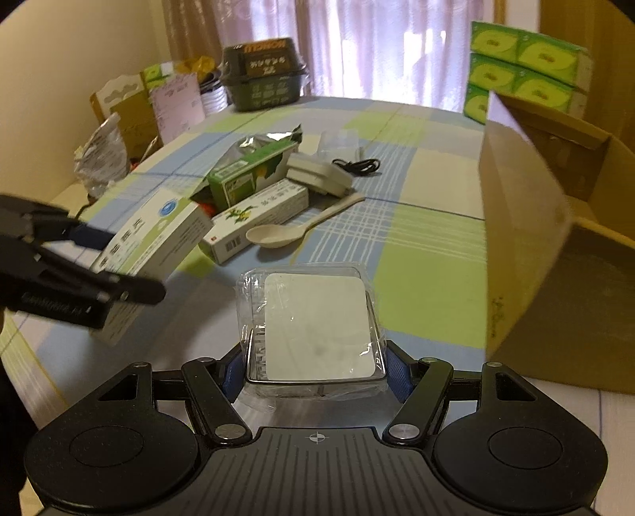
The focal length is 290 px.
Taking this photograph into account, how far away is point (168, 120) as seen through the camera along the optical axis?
1.058 metres

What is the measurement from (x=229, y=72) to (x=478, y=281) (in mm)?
652

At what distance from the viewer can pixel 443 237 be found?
282 mm

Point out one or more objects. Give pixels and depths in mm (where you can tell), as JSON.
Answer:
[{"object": "white insert", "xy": [313, 325], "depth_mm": 128}, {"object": "small clear tub", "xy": [337, 143]}]

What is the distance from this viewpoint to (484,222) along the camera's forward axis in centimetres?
29.5

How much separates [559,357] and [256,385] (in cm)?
18.7

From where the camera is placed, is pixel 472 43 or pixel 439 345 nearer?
pixel 439 345

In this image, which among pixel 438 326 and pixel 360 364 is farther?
pixel 438 326

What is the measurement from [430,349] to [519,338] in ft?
0.222

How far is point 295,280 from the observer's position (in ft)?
0.451

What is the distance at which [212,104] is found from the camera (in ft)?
4.378

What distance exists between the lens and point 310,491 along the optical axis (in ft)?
0.135

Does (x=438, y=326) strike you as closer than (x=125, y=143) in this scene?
Yes

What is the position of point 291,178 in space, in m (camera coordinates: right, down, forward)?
(-0.028, -0.109, 0.321)

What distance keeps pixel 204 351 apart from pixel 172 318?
0.162 feet

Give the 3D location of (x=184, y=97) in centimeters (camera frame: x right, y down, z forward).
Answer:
(-62.2, -83.6, 112.2)

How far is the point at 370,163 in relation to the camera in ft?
1.175

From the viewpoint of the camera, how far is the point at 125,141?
3.361 ft
